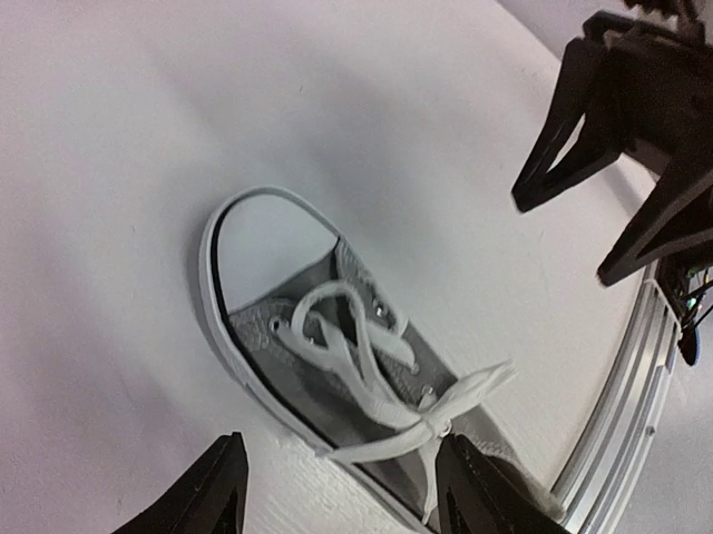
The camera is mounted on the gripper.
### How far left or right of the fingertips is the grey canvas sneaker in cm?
left by 1.8

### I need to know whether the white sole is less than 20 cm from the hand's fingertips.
yep

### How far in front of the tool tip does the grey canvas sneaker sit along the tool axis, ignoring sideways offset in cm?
7.8

